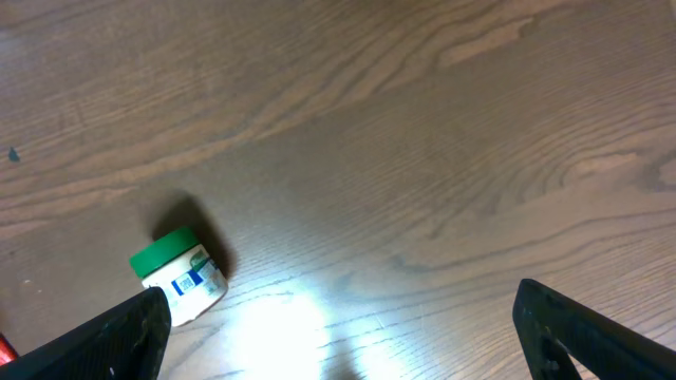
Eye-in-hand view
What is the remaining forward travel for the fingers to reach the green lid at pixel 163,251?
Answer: 20.1 centimetres
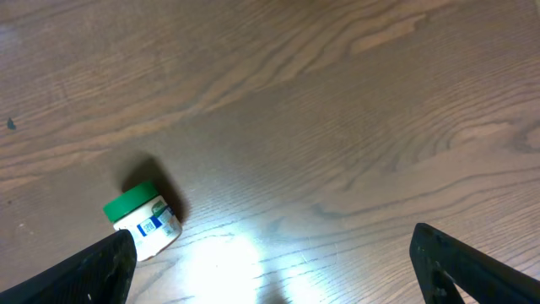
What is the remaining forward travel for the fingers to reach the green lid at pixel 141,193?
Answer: 21.3 centimetres
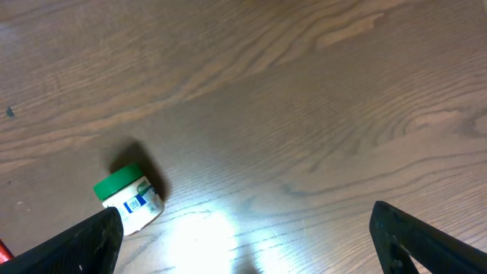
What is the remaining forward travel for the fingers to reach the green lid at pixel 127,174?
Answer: 21.3 centimetres
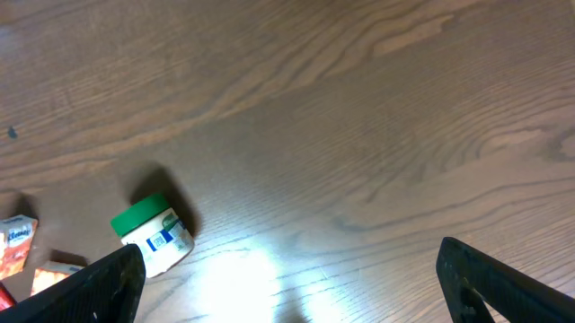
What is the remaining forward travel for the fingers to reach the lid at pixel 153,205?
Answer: 21.7 centimetres
